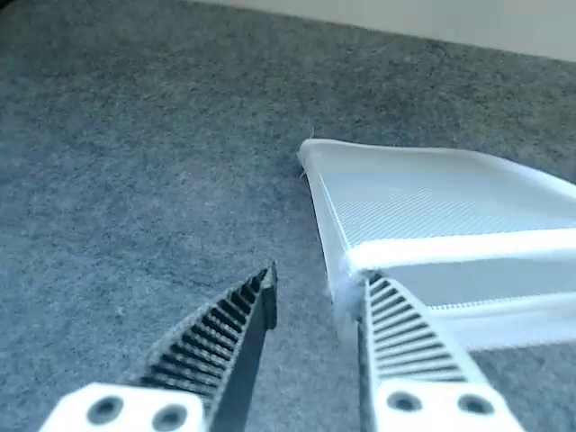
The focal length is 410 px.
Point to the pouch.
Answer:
[431, 206]

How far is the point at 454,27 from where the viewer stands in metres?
0.38

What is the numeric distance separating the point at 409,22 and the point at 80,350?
1.258 ft

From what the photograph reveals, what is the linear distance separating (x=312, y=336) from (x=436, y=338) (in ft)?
0.56

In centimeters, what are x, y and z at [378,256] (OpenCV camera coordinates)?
(2.7, 1.2, 12.0)

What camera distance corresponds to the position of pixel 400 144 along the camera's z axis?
327 mm

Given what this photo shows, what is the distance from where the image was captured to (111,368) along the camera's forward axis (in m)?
0.25

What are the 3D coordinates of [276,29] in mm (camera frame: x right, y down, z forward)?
(-11, -185, 406)

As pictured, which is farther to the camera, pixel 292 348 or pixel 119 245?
pixel 119 245

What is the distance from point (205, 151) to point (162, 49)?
138 millimetres

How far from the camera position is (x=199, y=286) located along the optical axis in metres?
0.27

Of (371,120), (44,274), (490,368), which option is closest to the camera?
(490,368)

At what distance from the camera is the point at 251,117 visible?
0.35m

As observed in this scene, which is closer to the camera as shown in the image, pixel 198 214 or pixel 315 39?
pixel 198 214

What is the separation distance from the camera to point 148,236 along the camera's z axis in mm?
294

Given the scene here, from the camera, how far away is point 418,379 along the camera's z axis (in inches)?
3.22

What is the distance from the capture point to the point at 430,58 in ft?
1.23

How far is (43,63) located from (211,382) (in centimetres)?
42.3
